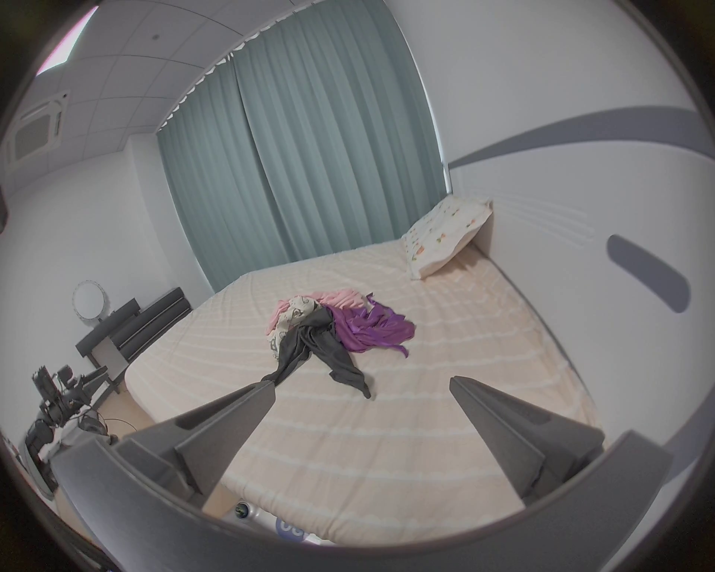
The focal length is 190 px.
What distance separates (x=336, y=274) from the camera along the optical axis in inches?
42.57

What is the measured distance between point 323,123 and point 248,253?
65.04 inches

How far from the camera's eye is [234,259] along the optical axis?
226.0 centimetres

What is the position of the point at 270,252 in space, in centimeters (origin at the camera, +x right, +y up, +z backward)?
(-98.9, 38.5, -207.4)

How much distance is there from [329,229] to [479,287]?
1484mm

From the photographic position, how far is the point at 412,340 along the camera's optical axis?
494 millimetres

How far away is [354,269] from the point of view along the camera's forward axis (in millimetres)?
1075

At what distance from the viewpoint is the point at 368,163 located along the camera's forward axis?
1.433m

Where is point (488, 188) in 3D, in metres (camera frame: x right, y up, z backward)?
(0.477, 0.353, -0.571)

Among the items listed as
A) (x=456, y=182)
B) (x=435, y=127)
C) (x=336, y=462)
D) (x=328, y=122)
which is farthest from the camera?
(x=328, y=122)

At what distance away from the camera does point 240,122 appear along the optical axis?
4.564 ft

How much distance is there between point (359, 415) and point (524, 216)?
24.29 inches

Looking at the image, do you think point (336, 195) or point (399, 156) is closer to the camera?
point (399, 156)

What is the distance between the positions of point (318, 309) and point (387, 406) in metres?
0.352

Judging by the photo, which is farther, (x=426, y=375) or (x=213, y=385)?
(x=213, y=385)

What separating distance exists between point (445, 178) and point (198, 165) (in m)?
2.739

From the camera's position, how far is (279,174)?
1.615m

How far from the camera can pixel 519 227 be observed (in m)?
0.421

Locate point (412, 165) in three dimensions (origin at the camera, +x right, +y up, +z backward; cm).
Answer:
(44.6, 98.1, -137.4)

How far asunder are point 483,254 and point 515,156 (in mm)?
469

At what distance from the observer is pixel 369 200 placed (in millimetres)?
1586

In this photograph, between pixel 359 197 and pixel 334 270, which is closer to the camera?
pixel 334 270

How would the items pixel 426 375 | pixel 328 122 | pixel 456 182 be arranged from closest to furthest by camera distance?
pixel 426 375
pixel 456 182
pixel 328 122
